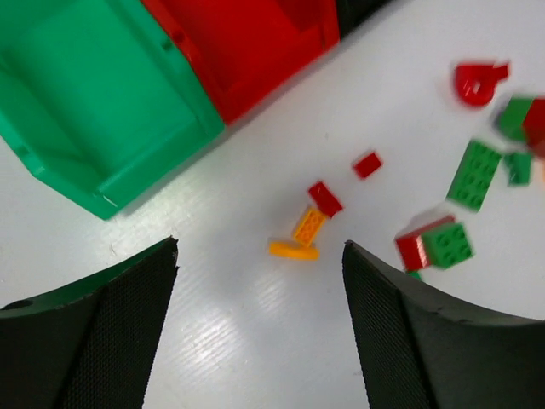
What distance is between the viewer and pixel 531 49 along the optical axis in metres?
0.331

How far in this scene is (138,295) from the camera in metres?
0.107

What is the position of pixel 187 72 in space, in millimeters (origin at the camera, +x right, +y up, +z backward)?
(-55, 88, -219)

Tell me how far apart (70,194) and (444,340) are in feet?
0.794

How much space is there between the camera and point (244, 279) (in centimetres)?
30.0

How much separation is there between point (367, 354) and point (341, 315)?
0.211m

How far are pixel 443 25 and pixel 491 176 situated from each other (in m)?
0.155

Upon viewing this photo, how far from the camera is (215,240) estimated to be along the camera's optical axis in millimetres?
297

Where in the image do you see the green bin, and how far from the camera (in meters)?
[93,95], 0.283 meters

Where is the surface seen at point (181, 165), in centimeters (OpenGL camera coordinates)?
(-7.9, 3.6, -29.3)

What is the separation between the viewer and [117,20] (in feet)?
0.932

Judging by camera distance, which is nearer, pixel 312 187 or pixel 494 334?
pixel 494 334

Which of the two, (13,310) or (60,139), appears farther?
(60,139)

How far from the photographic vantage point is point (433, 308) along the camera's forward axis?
74 mm

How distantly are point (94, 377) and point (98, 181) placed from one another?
22.3 cm

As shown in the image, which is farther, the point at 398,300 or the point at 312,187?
the point at 312,187

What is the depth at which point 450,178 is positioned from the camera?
1.057ft

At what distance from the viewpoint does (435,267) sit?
11.40 inches
